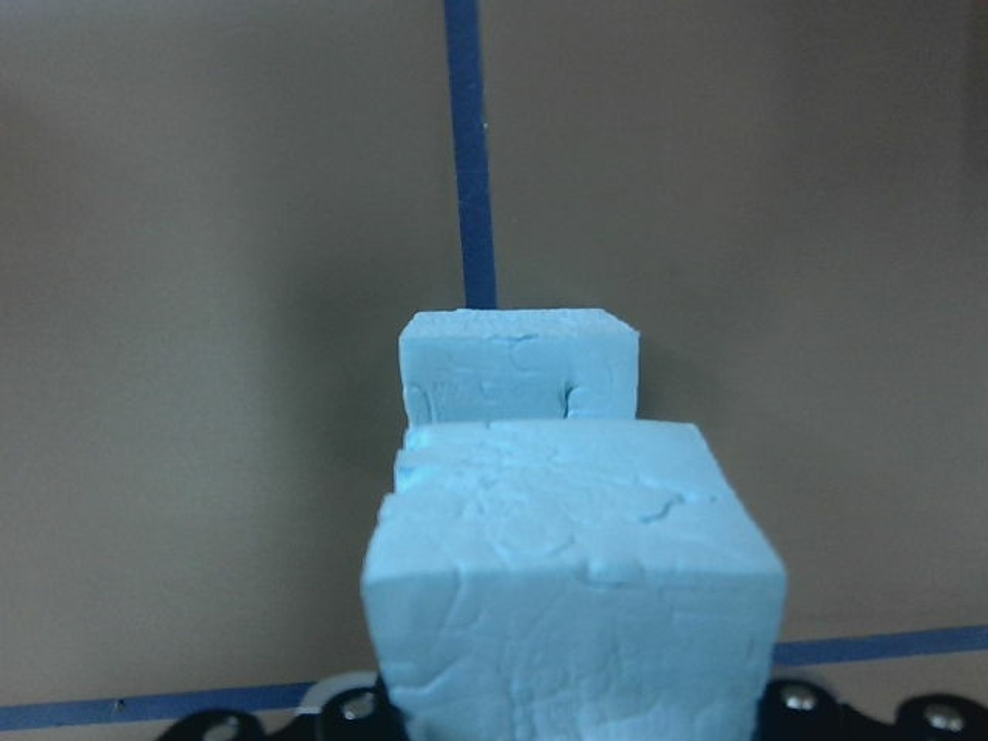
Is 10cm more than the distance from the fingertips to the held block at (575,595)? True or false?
True
